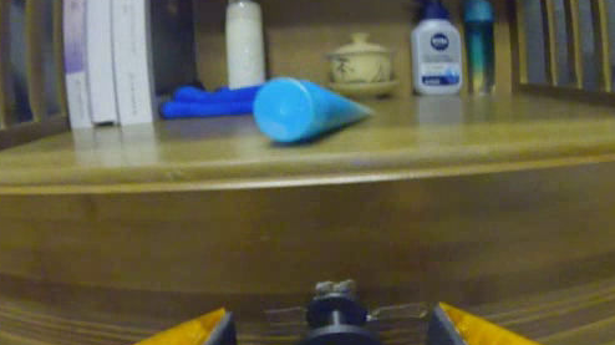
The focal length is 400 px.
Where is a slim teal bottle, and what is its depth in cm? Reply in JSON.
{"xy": [478, 40], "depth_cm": 54.8}
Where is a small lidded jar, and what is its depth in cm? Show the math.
Location: (360, 62)
Edges: (329, 72), (392, 61)
Span in pixels = √((392 − 329)² + (72 − 61)²) = 64 px
Real span ≈ 8.6 cm
Distance = focal length × real span / span in pixels = 400 × 8.6 / 64 = 53.8 cm
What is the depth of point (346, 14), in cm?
56.0
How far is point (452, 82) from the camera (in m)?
0.550
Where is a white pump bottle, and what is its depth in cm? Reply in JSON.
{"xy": [244, 30], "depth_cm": 50.5}
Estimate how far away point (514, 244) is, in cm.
15.0
